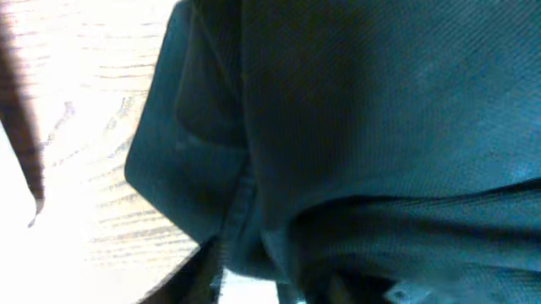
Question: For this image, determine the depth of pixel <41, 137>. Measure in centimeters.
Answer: 14.2 cm

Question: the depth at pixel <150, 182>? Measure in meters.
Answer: 0.143 m

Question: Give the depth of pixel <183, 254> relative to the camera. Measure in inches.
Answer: 6.3 in

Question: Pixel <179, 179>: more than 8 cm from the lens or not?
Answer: yep

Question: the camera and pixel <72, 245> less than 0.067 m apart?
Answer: nope

